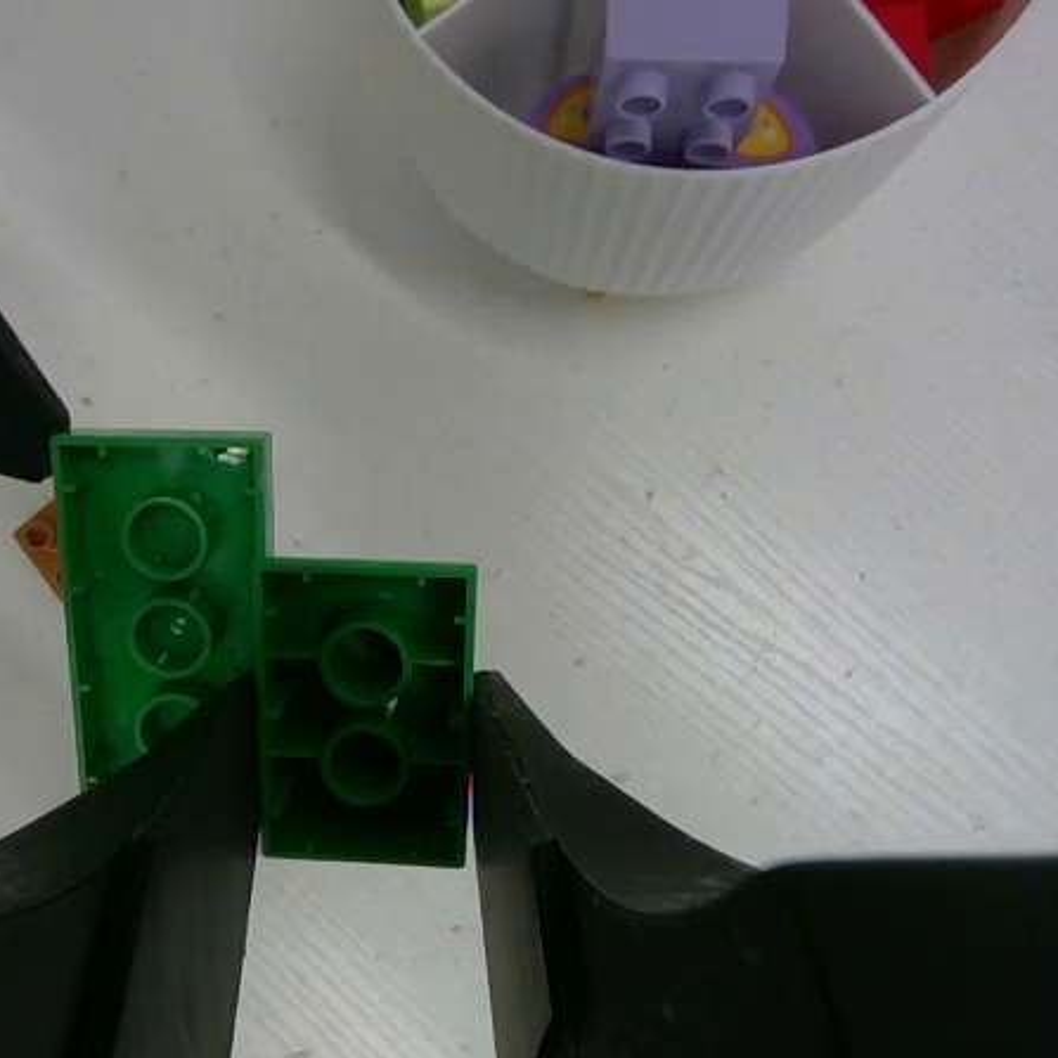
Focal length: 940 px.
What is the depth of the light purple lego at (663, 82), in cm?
17.0
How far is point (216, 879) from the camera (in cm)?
10.4
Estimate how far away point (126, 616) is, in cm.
14.7
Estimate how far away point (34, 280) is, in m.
0.294
